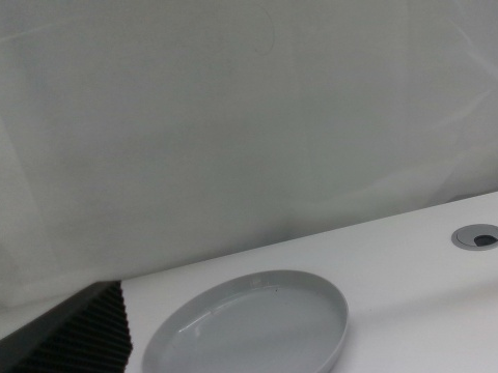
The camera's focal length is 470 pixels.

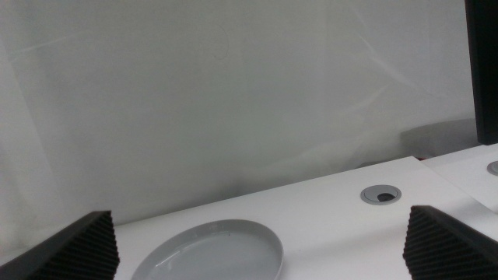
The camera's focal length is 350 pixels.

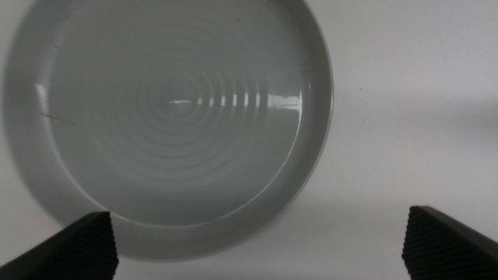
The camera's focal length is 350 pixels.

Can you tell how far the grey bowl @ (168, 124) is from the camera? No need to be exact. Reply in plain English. Its depth is about 21 centimeters.
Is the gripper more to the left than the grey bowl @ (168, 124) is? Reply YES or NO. NO
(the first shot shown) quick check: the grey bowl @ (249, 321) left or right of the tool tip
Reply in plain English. Left!
